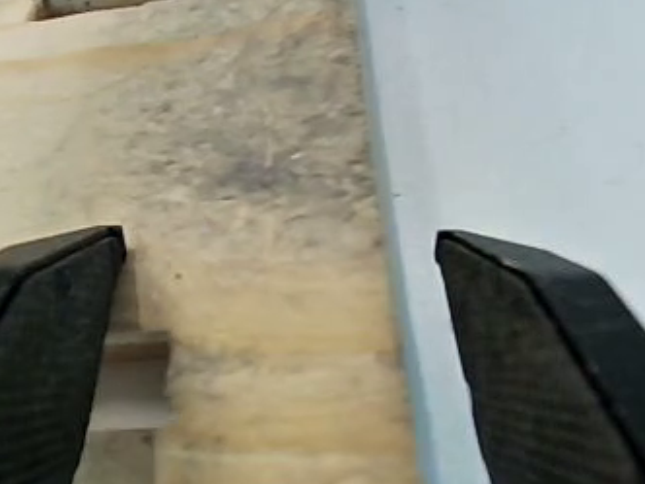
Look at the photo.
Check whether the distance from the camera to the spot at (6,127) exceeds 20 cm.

no

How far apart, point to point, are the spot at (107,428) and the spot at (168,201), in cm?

around 3.7 cm

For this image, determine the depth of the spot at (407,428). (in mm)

around 79 mm

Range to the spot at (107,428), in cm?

around 8.8 cm

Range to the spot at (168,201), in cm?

around 10.0 cm

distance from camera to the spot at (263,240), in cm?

around 9.4 cm

